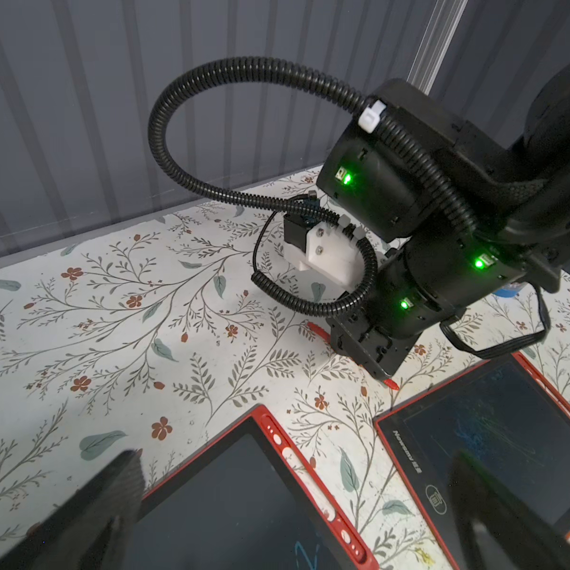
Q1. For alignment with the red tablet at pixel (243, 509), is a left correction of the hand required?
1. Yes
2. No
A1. 1. Yes

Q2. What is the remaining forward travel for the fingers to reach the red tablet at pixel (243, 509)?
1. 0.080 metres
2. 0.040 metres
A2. 1. 0.080 metres

